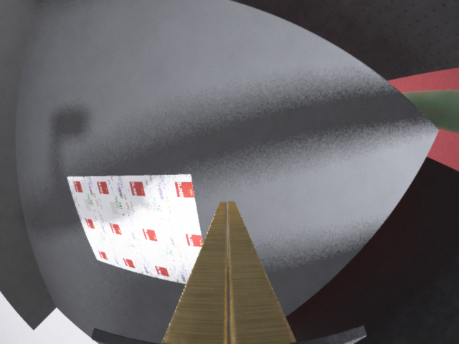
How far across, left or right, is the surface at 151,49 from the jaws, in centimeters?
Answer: left: 9.8 centimeters
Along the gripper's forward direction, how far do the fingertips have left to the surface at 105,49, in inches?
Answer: around 7.4 inches
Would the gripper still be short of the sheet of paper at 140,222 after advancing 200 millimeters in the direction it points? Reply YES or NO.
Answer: NO
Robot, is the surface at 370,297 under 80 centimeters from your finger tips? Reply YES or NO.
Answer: YES
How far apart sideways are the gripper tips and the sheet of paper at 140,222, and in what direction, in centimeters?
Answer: left: 14.3 centimeters
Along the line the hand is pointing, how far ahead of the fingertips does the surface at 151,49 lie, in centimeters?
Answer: around 16.2 centimeters
